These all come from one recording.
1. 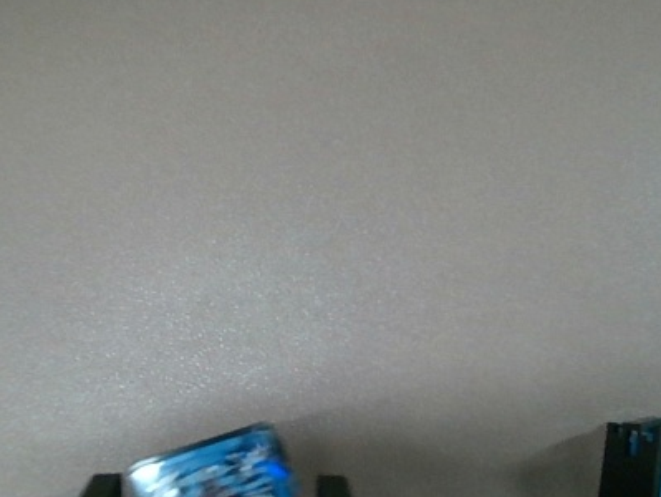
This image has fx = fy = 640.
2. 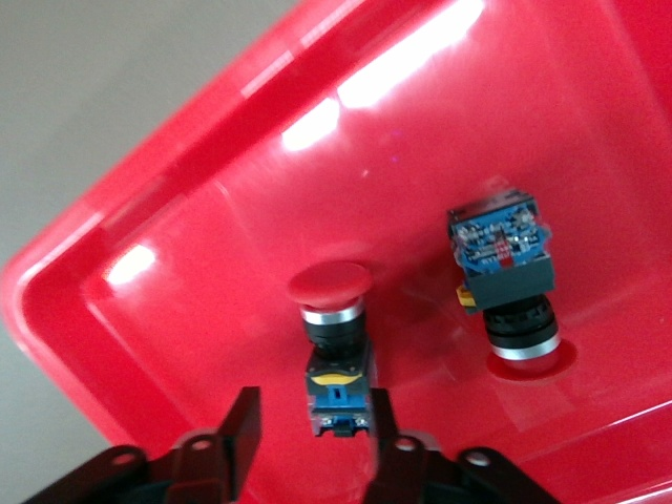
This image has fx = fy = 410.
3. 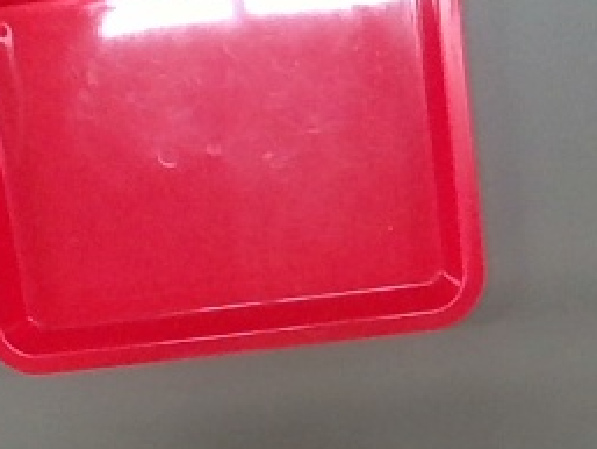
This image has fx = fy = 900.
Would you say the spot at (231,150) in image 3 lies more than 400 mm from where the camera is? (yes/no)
Yes

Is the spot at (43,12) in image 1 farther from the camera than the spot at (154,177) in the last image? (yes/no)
No

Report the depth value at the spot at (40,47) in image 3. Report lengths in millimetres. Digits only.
603

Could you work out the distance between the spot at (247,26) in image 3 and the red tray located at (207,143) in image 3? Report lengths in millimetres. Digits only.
81

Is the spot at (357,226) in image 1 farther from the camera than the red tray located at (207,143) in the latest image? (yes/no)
No

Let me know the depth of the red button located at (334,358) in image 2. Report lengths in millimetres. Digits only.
190

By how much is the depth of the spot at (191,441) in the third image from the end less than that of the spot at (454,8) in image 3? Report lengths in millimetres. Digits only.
395

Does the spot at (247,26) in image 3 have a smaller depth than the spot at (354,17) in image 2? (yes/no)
No

